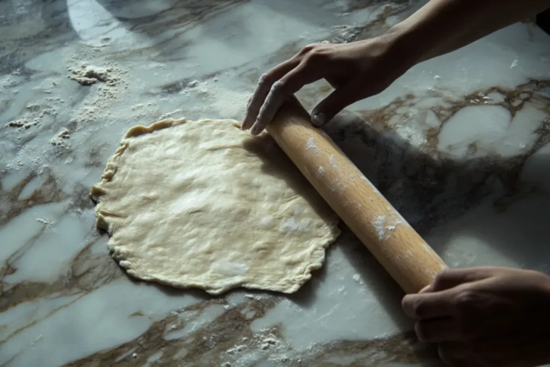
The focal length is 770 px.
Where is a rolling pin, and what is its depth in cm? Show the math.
Position in the image: (355, 199)
Opposite edges: (277, 112), (429, 283)
Size in the image = √((429 - 277)² + (283 - 112)²) = 229 px
Physical size ≈ 25.4 cm
Depth = focal length · physical size / size in the image = 770 · 25.4 / 229 = 85.4 cm
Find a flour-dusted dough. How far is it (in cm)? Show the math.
Position in the image: (212, 209)
Opposite edges: (102, 181), (333, 240)
Size in the image = √((333 - 102)² + (240 - 181)²) = 238 px
Physical size ≈ 28.3 cm
Depth = focal length · physical size / size in the image = 770 · 28.3 / 238 = 91.6 cm
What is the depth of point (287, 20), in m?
1.219
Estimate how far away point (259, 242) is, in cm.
88.6
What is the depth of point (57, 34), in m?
1.231
